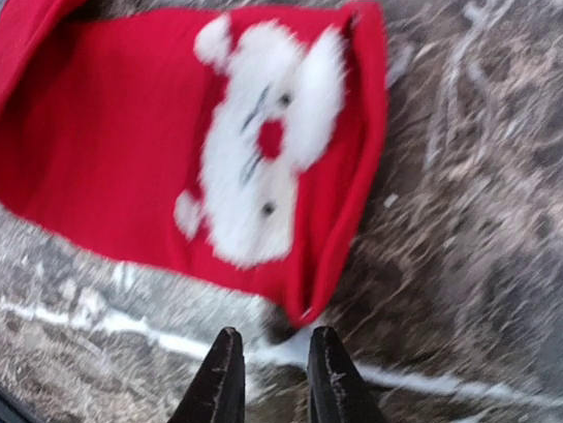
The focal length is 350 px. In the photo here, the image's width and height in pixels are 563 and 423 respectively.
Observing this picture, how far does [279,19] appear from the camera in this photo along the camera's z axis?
0.084 meters

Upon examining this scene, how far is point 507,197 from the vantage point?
3.21 inches

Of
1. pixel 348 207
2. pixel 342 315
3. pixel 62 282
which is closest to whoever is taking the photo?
pixel 348 207

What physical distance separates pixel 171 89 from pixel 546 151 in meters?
0.105

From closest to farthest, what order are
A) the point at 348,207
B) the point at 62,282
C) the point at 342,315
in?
the point at 348,207
the point at 342,315
the point at 62,282

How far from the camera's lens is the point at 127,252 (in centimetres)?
10.0

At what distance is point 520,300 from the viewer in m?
0.082

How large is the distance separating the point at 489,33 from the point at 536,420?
0.120m

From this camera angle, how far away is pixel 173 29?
9.1 centimetres

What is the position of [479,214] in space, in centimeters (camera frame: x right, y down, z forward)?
(5.3, 0.1, 8.4)

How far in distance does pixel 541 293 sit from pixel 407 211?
0.048 metres

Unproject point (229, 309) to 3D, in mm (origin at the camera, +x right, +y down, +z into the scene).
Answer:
(-16, 30, 105)

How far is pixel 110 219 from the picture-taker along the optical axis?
0.100 meters

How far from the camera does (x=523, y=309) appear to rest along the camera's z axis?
0.082 m

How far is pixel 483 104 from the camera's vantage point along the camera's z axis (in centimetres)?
8.1

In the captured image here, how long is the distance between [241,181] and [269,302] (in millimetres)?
36

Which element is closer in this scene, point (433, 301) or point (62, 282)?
point (433, 301)

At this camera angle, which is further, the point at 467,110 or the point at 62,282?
the point at 62,282

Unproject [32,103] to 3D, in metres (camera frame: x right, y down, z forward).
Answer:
(-0.089, -0.039, 0.101)

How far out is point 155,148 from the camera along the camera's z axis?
95 millimetres

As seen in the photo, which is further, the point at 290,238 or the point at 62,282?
the point at 62,282

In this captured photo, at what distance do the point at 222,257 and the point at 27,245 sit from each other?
102mm

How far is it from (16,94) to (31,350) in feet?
0.401
